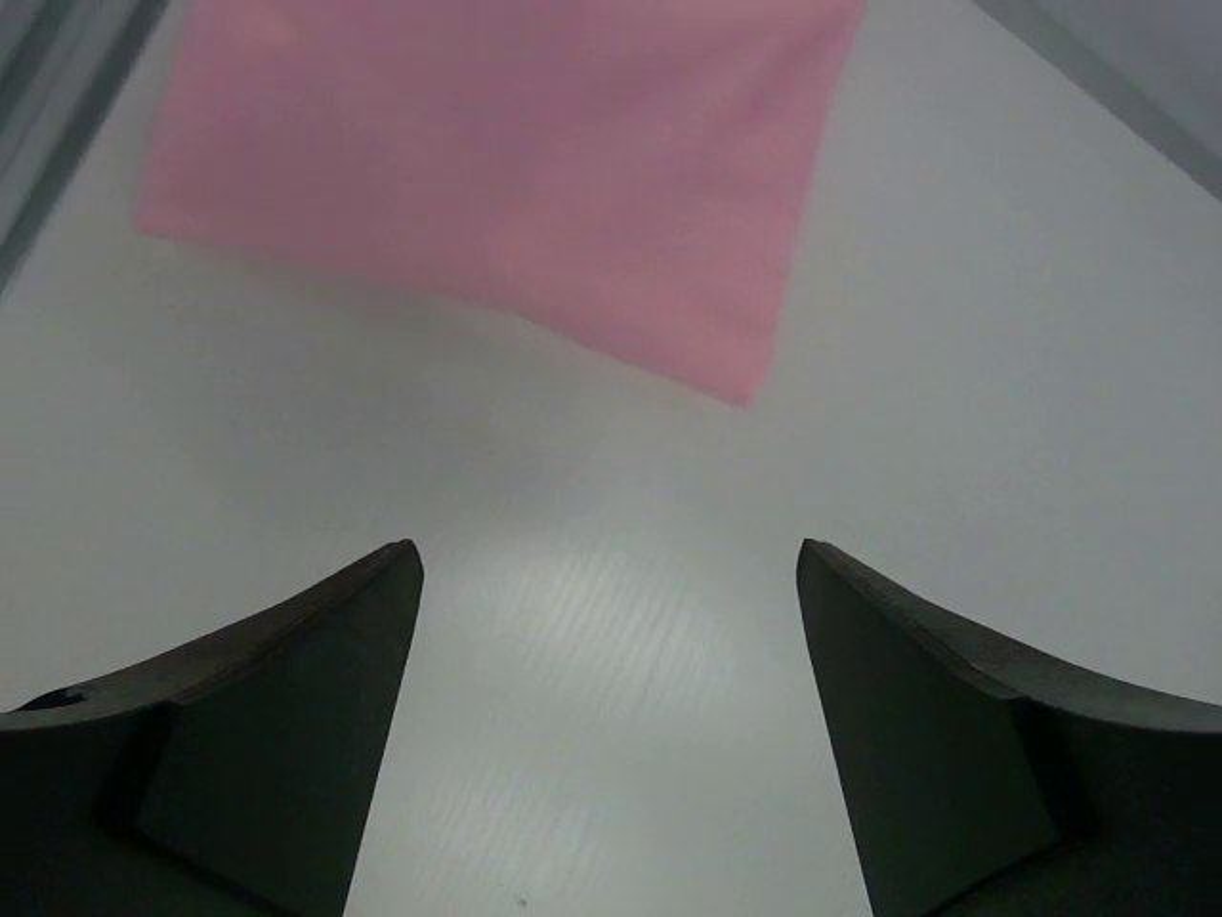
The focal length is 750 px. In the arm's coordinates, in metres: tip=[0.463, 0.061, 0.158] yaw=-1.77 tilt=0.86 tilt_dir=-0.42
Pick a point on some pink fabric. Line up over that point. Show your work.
Pink fabric: at (587, 167)
Where the gripper would land: (517, 495)
Error right in the image ≈ 0.025 m
Error up in the image ≈ 0.122 m
Image right, in the arm's axes = (cos(yaw), sin(yaw)) = (cos(-1.77), sin(-1.77)) = (-0.198, -0.980)
Image up, in the arm's axes = (-sin(yaw), cos(yaw)) = (0.980, -0.198)
Move = error right × image right + error up × image up = 0.025 × (-0.198, -0.980) + 0.122 × (0.980, -0.198) = (0.115, -0.049) m
Target = tip + move = (0.463, 0.061) + (0.115, -0.049) = (0.578, 0.012) m
Length of the move = √(0.115² + (-0.049)²) = 0.125 m
Lined up before moving (within 0.02 m)? 0.125 ≥ 0.02, so no
